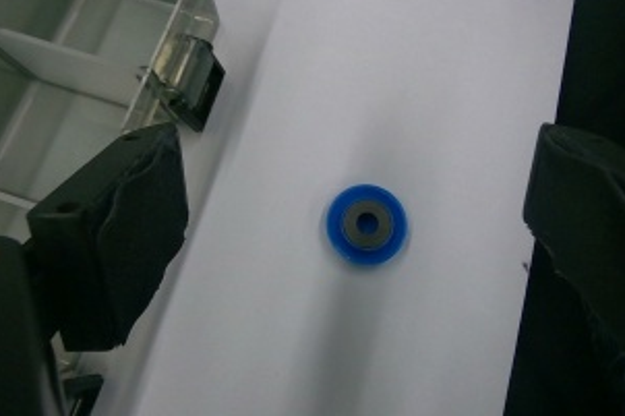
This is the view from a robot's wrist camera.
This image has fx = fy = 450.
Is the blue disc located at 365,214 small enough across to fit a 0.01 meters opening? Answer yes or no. No
